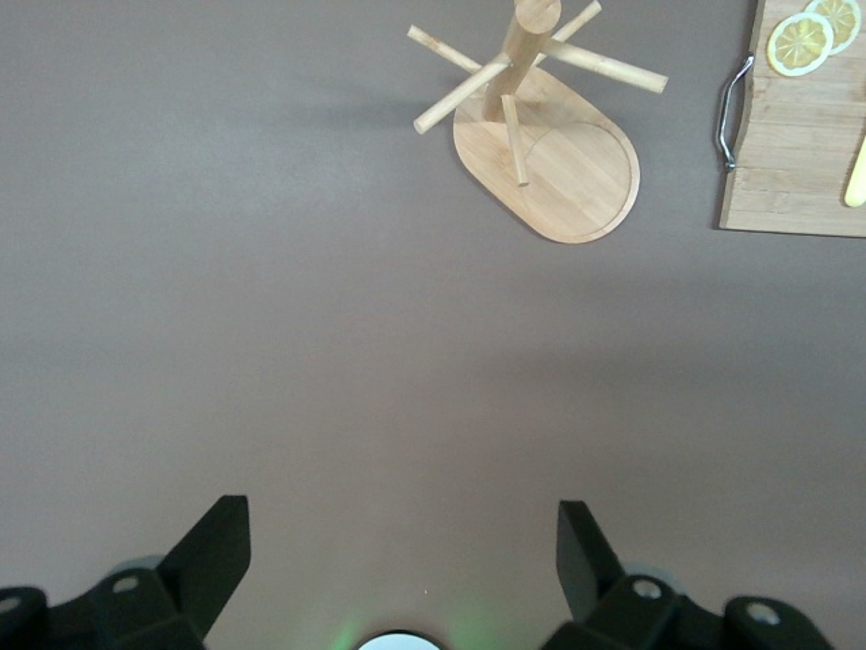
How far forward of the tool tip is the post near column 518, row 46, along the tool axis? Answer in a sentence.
Counting only the direction the gripper points, the post near column 518, row 46 is ahead of the jaw tips by 16.4 centimeters.

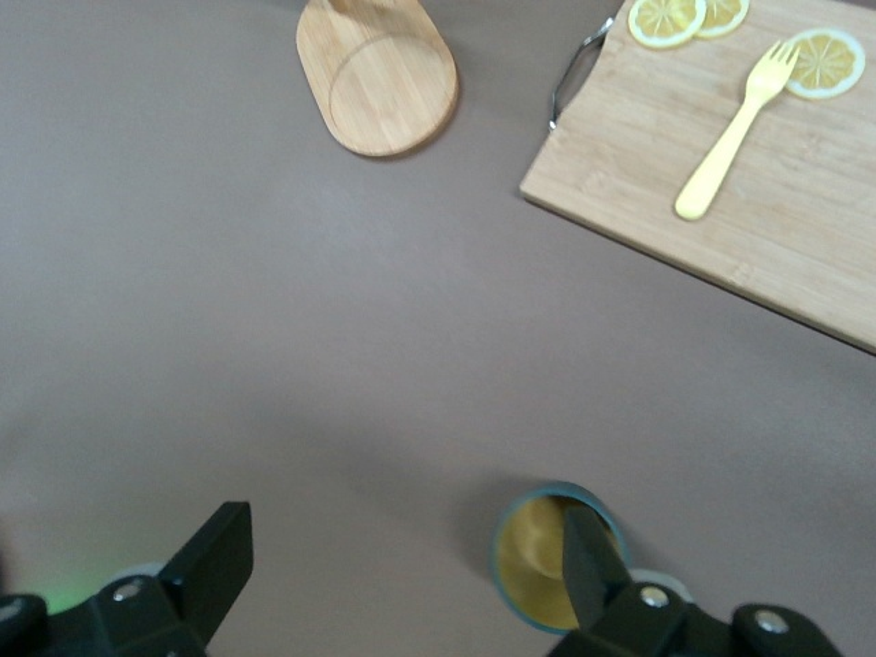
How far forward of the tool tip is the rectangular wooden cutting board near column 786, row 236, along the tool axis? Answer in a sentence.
Counting only the direction the gripper points, the rectangular wooden cutting board near column 786, row 236 is ahead of the jaw tips by 23.9 centimeters.

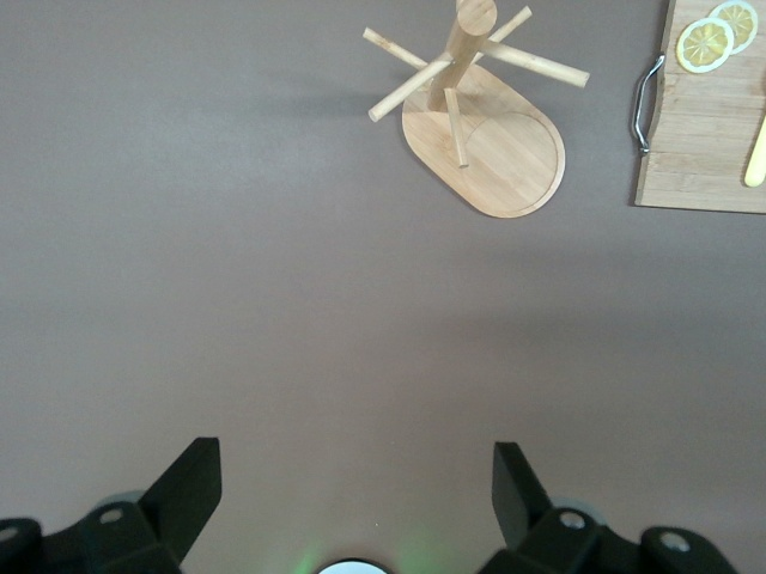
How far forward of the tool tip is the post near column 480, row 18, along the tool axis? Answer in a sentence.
Counting only the direction the gripper points, the post near column 480, row 18 is ahead of the jaw tips by 13.9 centimeters.

